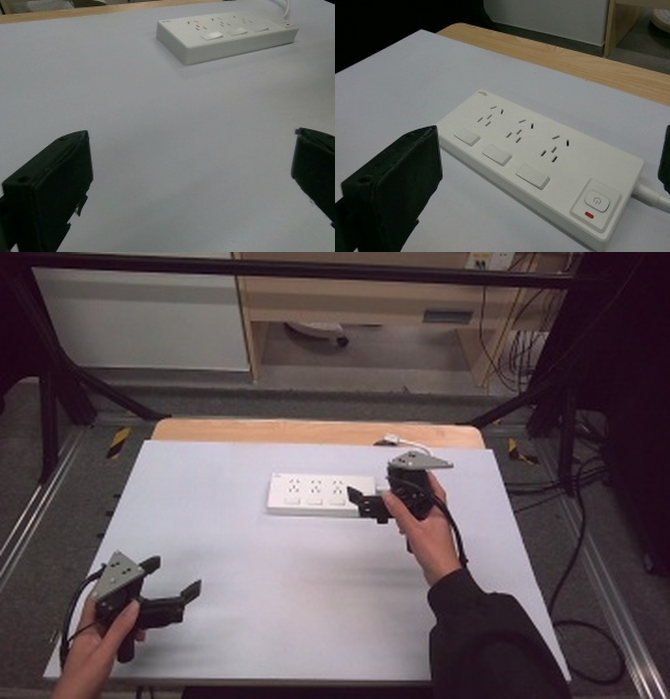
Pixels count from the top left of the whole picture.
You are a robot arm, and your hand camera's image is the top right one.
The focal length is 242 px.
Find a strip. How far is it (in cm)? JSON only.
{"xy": [538, 163], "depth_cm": 22.6}
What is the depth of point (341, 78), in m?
0.43
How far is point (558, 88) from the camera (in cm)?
34.3
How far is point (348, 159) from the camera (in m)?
0.29
